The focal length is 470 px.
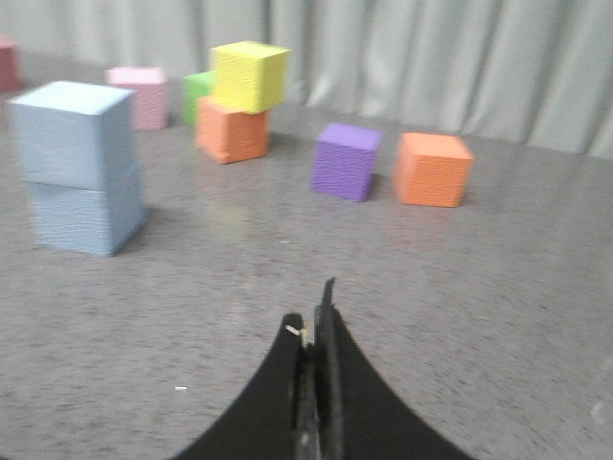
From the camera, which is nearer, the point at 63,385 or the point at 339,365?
the point at 339,365

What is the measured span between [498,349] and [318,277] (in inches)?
5.61

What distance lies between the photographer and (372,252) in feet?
1.402

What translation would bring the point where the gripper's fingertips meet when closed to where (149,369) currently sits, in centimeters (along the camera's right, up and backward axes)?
(-9.6, -6.0, -17.2)

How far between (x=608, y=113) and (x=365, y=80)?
35.6cm

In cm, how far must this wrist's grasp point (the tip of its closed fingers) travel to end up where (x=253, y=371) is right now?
19.4

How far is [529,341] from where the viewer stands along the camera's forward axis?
1.143 ft

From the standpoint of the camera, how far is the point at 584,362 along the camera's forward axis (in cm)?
33.6

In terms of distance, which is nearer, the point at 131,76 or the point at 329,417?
the point at 329,417

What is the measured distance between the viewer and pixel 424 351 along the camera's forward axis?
1.075 ft

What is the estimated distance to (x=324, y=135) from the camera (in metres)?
0.498

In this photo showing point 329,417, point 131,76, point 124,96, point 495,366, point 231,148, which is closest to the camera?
point 329,417

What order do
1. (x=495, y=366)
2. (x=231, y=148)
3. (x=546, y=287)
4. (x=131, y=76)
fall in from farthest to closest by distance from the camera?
(x=131, y=76)
(x=231, y=148)
(x=546, y=287)
(x=495, y=366)

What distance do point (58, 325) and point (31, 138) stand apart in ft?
0.435

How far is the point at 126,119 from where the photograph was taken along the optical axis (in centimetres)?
36.8

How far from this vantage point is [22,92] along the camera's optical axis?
26.43 inches

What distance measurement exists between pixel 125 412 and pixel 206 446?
22.7 cm

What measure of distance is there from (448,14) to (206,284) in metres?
0.530

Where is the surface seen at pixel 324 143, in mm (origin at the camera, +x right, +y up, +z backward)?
(21, 78, -488)

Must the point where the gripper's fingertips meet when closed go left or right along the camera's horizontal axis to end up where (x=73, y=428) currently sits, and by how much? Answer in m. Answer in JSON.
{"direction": "left", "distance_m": 0.124}

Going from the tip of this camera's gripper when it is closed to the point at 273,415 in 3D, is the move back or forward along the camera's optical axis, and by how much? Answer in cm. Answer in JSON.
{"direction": "back", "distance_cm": 4.4}

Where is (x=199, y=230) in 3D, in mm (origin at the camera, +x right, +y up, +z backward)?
(-94, -10, -426)

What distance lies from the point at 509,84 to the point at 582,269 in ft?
1.146

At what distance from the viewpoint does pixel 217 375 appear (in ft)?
0.952

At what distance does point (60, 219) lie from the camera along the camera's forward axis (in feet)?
1.203

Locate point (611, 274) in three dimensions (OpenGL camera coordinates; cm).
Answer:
(28.5, -5.1, -44.0)

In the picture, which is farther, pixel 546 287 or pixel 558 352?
pixel 546 287
